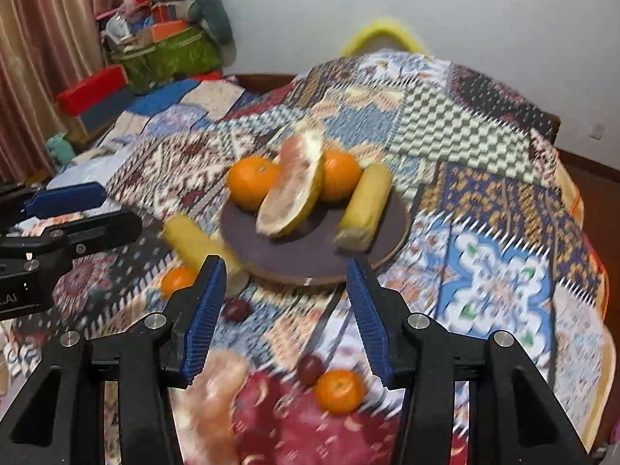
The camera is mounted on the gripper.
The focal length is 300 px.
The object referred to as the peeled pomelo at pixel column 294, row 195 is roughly 11.2 cm long.
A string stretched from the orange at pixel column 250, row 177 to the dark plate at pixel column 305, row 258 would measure 10.1 cm.
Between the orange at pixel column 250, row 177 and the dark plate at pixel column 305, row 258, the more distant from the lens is the orange.
